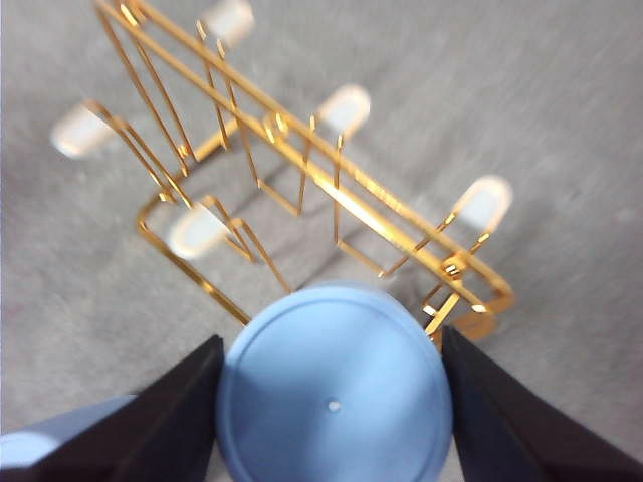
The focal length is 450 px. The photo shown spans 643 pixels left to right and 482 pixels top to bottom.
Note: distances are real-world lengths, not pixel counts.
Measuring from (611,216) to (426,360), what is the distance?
0.320 m

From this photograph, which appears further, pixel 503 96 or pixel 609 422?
pixel 503 96

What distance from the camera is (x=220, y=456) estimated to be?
105mm

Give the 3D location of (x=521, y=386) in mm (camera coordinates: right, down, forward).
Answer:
(36, 27, 85)

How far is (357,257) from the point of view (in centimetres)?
34.2

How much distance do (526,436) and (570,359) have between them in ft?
0.943

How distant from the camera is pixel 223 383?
4.04 inches

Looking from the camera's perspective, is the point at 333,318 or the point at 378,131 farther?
the point at 378,131

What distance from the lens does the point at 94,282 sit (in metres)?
0.336

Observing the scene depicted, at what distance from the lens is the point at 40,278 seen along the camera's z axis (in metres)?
0.337

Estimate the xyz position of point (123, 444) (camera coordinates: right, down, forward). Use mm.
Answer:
(-33, 33, 73)

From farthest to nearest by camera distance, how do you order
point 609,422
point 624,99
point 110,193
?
point 624,99 > point 110,193 > point 609,422

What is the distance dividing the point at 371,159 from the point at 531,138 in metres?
0.133

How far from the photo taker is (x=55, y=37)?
1.329 ft

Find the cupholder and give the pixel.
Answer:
(301, 160)

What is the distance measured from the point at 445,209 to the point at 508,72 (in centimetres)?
14.2

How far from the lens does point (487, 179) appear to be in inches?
14.24

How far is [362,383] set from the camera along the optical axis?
0.355 ft
